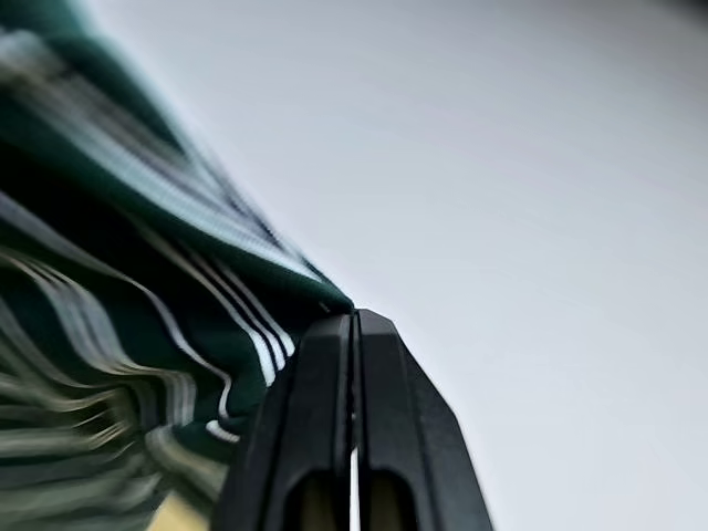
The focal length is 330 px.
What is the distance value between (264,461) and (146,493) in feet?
0.391

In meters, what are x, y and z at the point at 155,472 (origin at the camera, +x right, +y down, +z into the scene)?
(-0.080, 0.075, 0.134)

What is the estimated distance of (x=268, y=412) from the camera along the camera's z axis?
0.060 metres

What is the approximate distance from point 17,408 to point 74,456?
1.18 inches

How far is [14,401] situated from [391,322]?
162 millimetres

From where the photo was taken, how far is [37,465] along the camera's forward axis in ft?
0.437

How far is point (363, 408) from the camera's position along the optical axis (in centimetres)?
6.0

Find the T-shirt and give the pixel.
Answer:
(133, 277)

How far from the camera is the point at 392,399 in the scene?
0.062 meters

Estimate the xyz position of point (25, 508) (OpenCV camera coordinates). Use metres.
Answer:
(-0.128, 0.086, 0.126)

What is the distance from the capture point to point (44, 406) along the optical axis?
5.34 inches

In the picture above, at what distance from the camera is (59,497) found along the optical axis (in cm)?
13.2

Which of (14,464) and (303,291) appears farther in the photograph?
(14,464)

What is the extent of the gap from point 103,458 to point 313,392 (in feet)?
0.430

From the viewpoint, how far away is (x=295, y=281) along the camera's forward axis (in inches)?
3.59

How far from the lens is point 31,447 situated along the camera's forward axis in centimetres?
13.3
